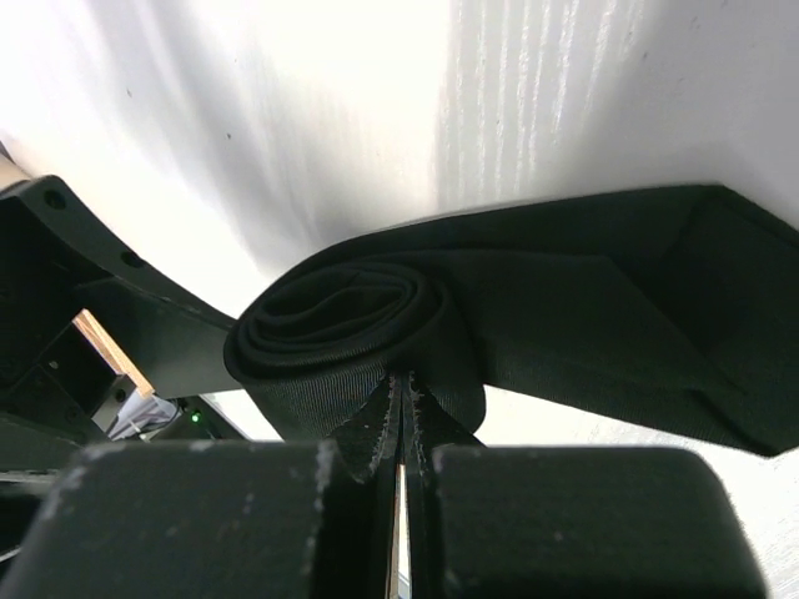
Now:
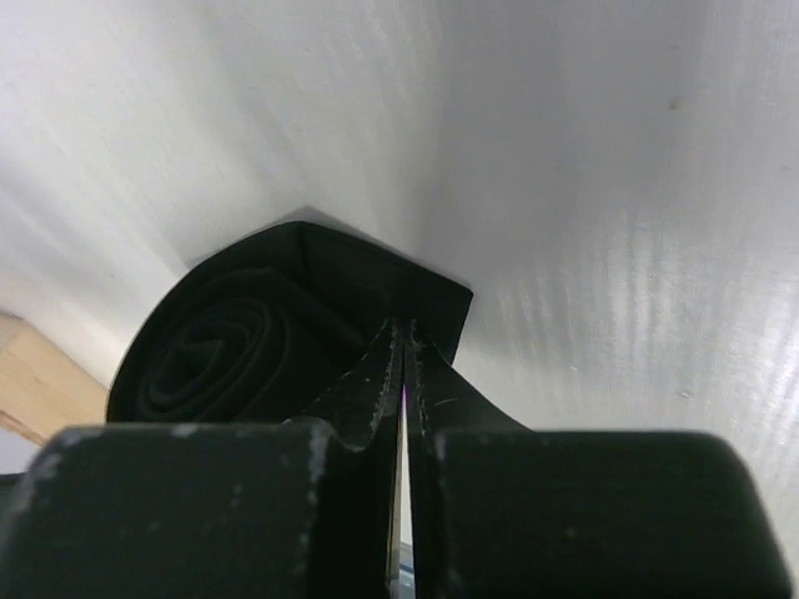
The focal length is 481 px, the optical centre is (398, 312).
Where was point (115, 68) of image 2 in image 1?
[345, 182]
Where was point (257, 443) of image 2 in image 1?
on the gripper
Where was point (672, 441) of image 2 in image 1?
on the gripper
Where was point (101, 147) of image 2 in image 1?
[299, 202]
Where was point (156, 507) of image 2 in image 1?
on the gripper
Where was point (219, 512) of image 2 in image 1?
on the gripper
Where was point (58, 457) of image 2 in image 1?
on the gripper
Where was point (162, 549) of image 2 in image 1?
on the gripper
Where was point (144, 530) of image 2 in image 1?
on the gripper
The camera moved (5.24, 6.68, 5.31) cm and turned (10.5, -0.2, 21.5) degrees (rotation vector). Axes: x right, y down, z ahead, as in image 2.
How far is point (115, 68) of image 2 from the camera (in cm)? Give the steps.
In image 1: (345, 182)
Lens distortion: small
Corrected for the turn = (345, 182) rotated by (-10.5, 0.2, -21.5) degrees = (321, 298)
Parallax in y = 298 - 68 = 230 px
Pixels from centre = 298 - 312 = -14 px
Depth = (focal length × move down - pixels from centre × move ahead) / parallax = (481 × 6.68 - (-14) × 5.31) / 230 = (3213.08 - (-74.34)) / 230 = 3287.42 / 230 = 14.3 cm
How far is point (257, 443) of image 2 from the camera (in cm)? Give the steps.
In image 1: it moves with the camera, so can't triangulate
Depth by eye ≈ 3.7 cm
